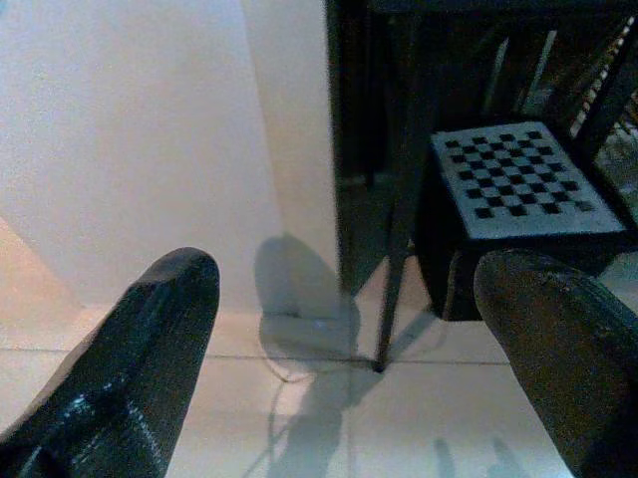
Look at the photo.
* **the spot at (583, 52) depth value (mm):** 906
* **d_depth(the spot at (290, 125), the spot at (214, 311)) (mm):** 421
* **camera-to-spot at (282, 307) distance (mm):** 883
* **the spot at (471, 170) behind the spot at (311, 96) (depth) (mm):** 296
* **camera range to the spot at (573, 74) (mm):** 943
